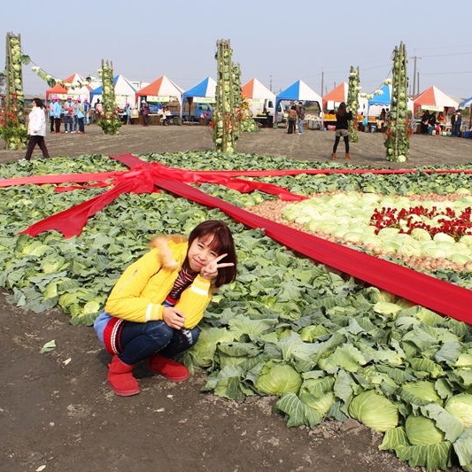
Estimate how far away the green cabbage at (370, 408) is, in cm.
331.8
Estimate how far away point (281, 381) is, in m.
3.594
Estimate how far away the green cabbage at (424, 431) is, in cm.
309.0
